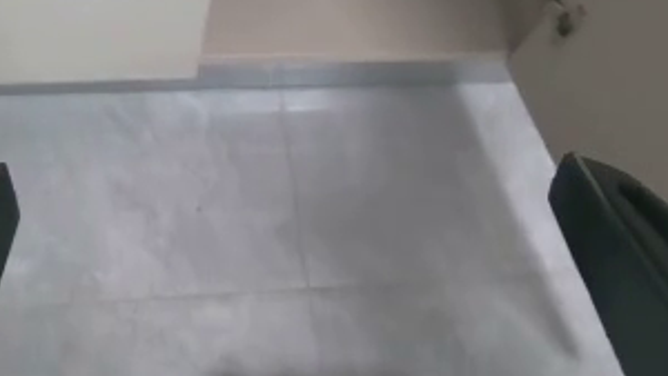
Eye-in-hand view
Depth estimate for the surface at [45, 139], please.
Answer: I'd estimate 82.6 cm.
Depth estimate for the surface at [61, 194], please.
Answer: I'd estimate 80.7 cm.
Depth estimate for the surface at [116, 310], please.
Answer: I'd estimate 77.5 cm.
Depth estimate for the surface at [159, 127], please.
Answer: I'd estimate 87.5 cm.
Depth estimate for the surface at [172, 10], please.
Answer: I'd estimate 67.7 cm.
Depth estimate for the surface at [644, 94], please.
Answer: I'd estimate 71.6 cm.
